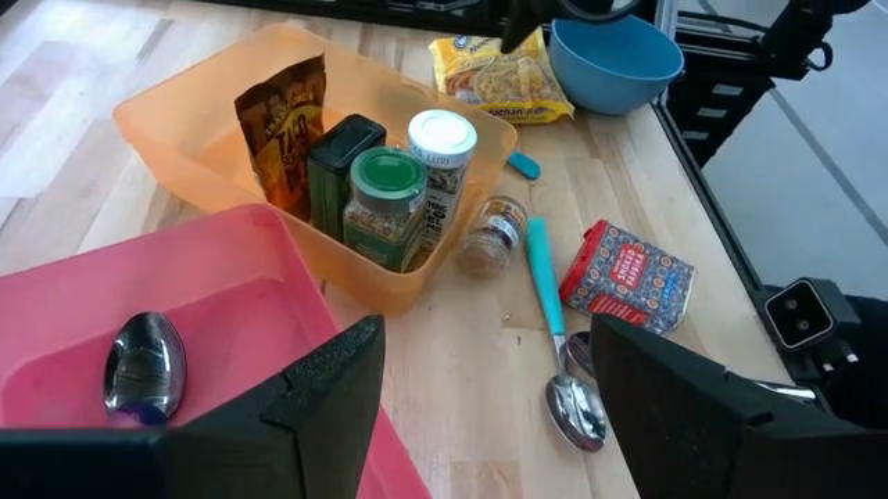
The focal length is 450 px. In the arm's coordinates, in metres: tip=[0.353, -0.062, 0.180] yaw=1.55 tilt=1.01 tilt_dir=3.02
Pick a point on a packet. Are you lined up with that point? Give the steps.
Packet: at (279, 106)
Going straight down, the gripper lands at: (413, 485)
Offset right in the image ≈ -0.105 m
Offset up in the image ≈ 0.199 m
Image right, in the arm's axes = (cos(yaw), sin(yaw)) = (cos(1.55), sin(1.55)) = (0.021, 1.000)
Image up, in the arm's axes = (-sin(yaw), cos(yaw)) = (-1.000, 0.021)
Move = offset right * image right + offset up * image up = -0.105 * (0.021, 1.000) + 0.199 * (-1.000, 0.021) = (-0.201, -0.101) m
Target = tip + move = (0.353, -0.062) + (-0.201, -0.101) = (0.152, -0.163) m
Length of the move = sqrt((-0.201)^2 + (-0.101)^2) = 0.225 m
Lined up (within 0.02 m)? 0.225 >= 0.02, so no
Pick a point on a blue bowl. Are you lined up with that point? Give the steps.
Blue bowl: at (618, 78)
Going straight down, the gripper lands at: (413, 485)
Offset right in the image ≈ 0.184 m
Offset up in the image ≈ 0.364 m
Image right, in the arm's axes = (cos(yaw), sin(yaw)) = (cos(1.55), sin(1.55)) = (0.021, 1.000)
Image up, in the arm's axes = (-sin(yaw), cos(yaw)) = (-1.000, 0.021)
Move = offset right * image right + offset up * image up = 0.184 * (0.021, 1.000) + 0.364 * (-1.000, 0.021) = (-0.360, 0.192) m
Target = tip + move = (0.353, -0.062) + (-0.360, 0.192) = (-0.007, 0.130) m
Length of the move = sqrt((-0.360)^2 + 0.192^2) = 0.408 m
Lined up (within 0.02 m)? 0.408 >= 0.02, so no
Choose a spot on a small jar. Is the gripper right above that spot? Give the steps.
Small jar: at (494, 237)
Going straight down, the gripper lands at: (413, 485)
Offset right in the image ≈ 0.050 m
Offset up in the image ≈ 0.163 m
Image right, in the arm's axes = (cos(yaw), sin(yaw)) = (cos(1.55), sin(1.55)) = (0.021, 1.000)
Image up, in the arm's axes = (-sin(yaw), cos(yaw)) = (-1.000, 0.021)
Move = offset right * image right + offset up * image up = 0.050 * (0.021, 1.000) + 0.163 * (-1.000, 0.021) = (-0.162, 0.053) m
Target = tip + move = (0.353, -0.062) + (-0.162, 0.053) = (0.191, -0.009) m
Length of the move = sqrt((-0.162)^2 + 0.053^2) = 0.170 m
Lined up (within 0.02 m)? 0.170 >= 0.02, so no
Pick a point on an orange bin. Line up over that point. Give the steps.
Orange bin: at (176, 119)
Going straight down, the gripper lands at: (413, 485)
Offset right in the image ≈ -0.210 m
Offset up in the image ≈ 0.259 m
Image right, in the arm's axes = (cos(yaw), sin(yaw)) = (cos(1.55), sin(1.55)) = (0.021, 1.000)
Image up, in the arm's axes = (-sin(yaw), cos(yaw)) = (-1.000, 0.021)
Move = offset right * image right + offset up * image up = -0.210 * (0.021, 1.000) + 0.259 * (-1.000, 0.021) = (-0.263, -0.205) m
Target = tip + move = (0.353, -0.062) + (-0.263, -0.205) = (0.090, -0.267) m
Length of the move = sqrt((-0.263)^2 + (-0.205)^2) = 0.333 m
Already lined up (within 0.02 m)? 0.333 >= 0.02, so no
